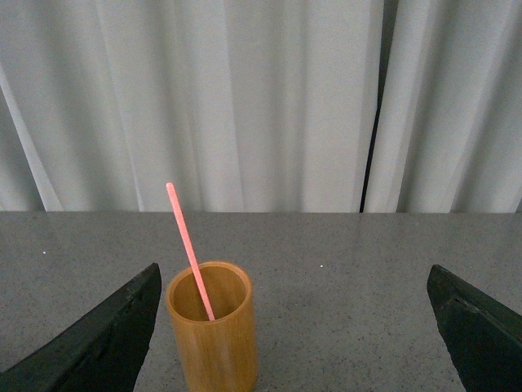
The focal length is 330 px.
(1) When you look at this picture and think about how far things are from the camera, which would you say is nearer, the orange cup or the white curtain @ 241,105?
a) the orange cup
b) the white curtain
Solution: a
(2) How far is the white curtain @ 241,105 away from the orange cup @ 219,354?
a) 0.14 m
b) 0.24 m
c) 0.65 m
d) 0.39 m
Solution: d
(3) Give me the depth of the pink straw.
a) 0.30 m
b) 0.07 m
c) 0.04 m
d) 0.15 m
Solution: a
